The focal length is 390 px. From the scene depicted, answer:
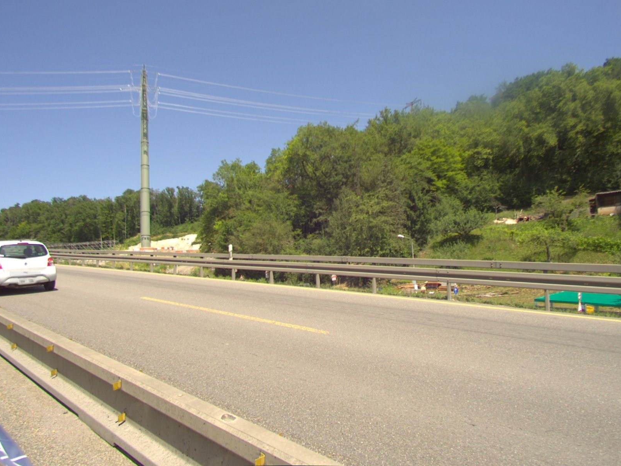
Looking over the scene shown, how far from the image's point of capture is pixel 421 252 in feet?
179

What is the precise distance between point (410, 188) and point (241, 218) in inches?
1154

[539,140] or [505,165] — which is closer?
[539,140]

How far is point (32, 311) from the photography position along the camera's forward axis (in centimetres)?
802

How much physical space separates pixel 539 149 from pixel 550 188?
5891 mm

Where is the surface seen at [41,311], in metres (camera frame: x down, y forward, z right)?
(1.59, 7.89, -5.63)

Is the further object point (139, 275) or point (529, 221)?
point (529, 221)

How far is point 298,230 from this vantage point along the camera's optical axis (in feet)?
242

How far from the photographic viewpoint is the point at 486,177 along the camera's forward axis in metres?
65.5

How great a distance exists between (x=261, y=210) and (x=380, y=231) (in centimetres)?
1884

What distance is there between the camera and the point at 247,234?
5692 centimetres

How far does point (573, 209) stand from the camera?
1865 inches

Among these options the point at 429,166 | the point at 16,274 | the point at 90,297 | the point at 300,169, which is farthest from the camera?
the point at 300,169

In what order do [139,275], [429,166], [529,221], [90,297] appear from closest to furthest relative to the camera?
[90,297]
[139,275]
[529,221]
[429,166]

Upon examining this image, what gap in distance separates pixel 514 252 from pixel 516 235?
5488 mm

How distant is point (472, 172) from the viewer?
68.2 metres

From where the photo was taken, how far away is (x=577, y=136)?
53387mm

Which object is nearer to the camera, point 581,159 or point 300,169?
point 581,159

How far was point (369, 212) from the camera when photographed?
159 ft

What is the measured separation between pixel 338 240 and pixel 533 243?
73.6 ft

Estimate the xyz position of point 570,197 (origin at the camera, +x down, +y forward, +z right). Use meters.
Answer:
(-4.35, 50.79, 33.06)

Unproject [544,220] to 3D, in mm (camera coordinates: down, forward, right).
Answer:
(-1465, 48122, 28322)

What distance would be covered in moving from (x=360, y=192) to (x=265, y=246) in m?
16.2
